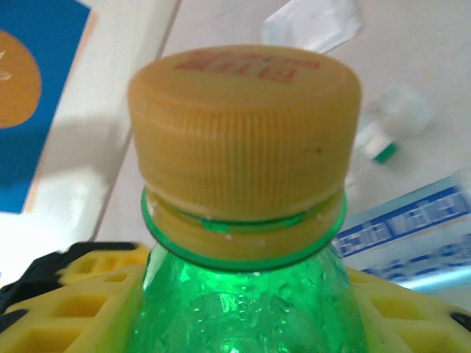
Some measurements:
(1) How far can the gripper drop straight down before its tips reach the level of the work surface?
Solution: I'd estimate 17.0 centimetres.
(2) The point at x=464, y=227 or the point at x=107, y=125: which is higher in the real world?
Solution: It's the point at x=464, y=227.
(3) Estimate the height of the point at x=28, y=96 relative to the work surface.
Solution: Its height is 17.4 centimetres.
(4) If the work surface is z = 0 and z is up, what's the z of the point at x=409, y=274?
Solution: It's 5.6 centimetres up.
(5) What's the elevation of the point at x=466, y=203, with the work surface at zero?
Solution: Its height is 5.7 centimetres.
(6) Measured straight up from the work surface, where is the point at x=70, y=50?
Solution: Its height is 13.6 centimetres.
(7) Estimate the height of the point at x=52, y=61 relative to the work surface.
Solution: Its height is 15.7 centimetres.
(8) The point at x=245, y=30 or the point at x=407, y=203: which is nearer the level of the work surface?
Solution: It's the point at x=245, y=30.
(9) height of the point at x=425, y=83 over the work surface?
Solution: Its height is 0.0 centimetres.
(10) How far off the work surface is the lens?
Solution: It's 24.3 centimetres up.
